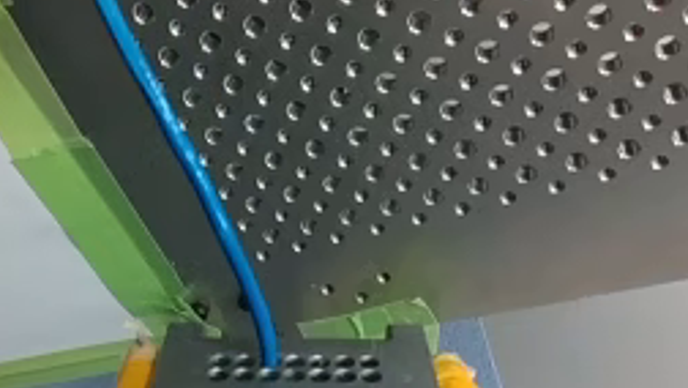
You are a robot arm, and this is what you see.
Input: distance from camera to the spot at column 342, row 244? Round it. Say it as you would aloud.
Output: thirty-nine centimetres
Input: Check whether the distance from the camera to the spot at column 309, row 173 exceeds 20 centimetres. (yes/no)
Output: yes
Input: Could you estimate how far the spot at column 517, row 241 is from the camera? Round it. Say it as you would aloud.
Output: thirty-eight centimetres
